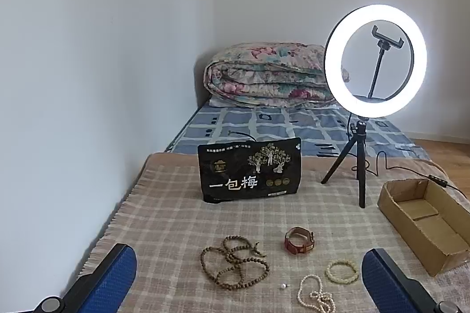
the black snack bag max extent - 235 mm.
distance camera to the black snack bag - 618 mm.
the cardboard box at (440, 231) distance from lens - 502 mm.
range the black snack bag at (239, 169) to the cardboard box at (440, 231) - 500 mm.
